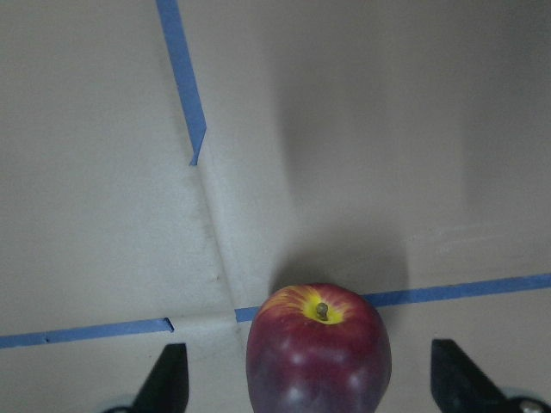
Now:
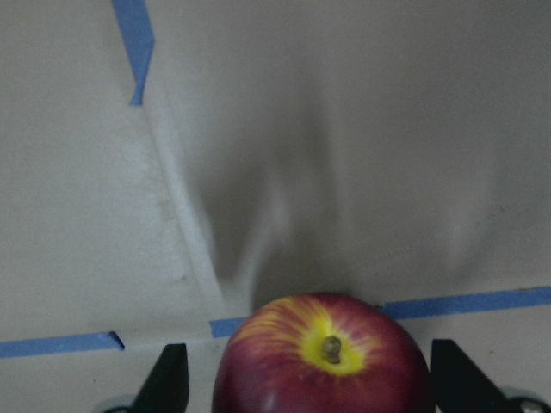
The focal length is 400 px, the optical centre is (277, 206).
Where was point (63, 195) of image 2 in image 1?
[141, 222]
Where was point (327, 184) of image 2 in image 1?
[314, 214]
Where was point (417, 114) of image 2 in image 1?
[369, 169]
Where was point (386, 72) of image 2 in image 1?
[348, 145]
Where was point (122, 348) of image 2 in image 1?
[172, 331]
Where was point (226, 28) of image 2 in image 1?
[250, 121]
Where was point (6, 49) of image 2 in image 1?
[114, 132]
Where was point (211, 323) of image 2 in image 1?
[236, 310]
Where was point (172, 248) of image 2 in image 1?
[211, 257]
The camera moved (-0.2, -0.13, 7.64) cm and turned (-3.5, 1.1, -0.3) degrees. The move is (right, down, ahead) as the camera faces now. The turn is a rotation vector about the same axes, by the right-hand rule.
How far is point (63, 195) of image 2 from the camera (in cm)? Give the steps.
Match in image 1: (141, 222)
Lens distortion: small
Without the rotation = (141, 222) rotated by (3.5, -1.1, 0.3) degrees = (132, 197)
Shift in x = 132 − 63 = 69 px
Pixels from centre = 132 − 277 = -145 px
Depth = (focal length × move right − pixels from centre × move ahead) / shift = (400 × (-0.2) − (-145) × 7.64) / 69 = (-80 − (-1107.8)) / 69 = 1027.8 / 69 = 14.9 cm
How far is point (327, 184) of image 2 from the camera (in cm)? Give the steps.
Match in image 1: (314, 214)
Lens distortion: small
Without the rotation = (314, 214) rotated by (3.5, -1.1, 0.3) degrees = (306, 190)
Shift in x = 306 − 327 = -21 px
Pixels from centre = 306 − 277 = 29 px
Depth = (focal length × move right − pixels from centre × move ahead) / shift = (400 × (-0.2) − 29 × 7.64) / (-21) = (-80 − 221.56) / (-21) = -301.56 / (-21) = 14.4 cm
